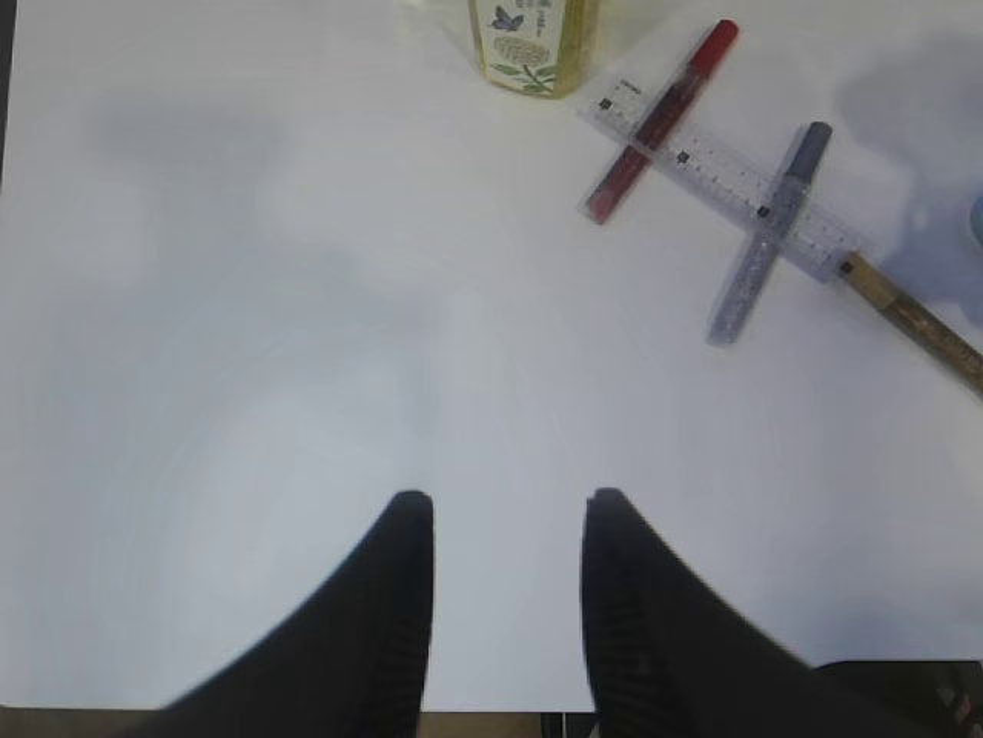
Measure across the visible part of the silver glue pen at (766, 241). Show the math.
Physical size ≈ 12.9 cm
Edge pixels: (720, 344), (820, 123)
Size in pixels = √((820 - 720)² + (344 - 123)²) = 243 px
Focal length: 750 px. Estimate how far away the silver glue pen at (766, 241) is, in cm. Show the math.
Distance = focal length × physical size / size in pixels = 750 × 12.9 / 243 = 39.8 cm
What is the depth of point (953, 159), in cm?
40.4
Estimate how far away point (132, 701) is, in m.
0.39
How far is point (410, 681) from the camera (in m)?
0.10
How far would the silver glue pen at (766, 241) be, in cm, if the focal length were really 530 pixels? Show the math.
Distance = focal length × physical size / size in pixels = 530 × 12.9 / 243 = 28.1 cm
